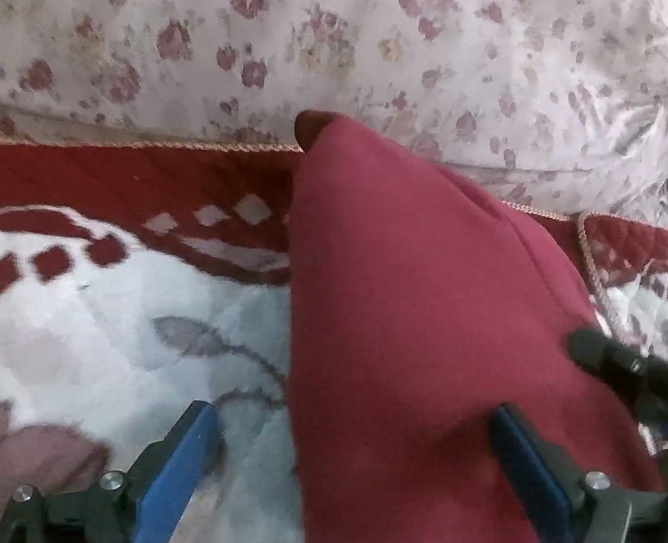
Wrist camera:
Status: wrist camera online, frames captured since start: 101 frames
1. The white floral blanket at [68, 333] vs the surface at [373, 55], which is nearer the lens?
the white floral blanket at [68, 333]
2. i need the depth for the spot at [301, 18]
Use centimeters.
about 22 cm
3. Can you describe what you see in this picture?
A folded piece of plain dark red cloth lies on a white and red patterned quilted cover, with pale flowered fabric behind it and black and blue gripper fingers at the bottom and right.
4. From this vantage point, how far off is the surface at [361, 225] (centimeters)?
about 15 cm
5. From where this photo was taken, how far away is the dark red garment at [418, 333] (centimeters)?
about 12 cm
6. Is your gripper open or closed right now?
My gripper is open, with its fingers spread apart.
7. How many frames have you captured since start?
I have captured 101 frames since start.
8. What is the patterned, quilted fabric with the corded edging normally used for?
It is normally used for covering a bed or a seat.
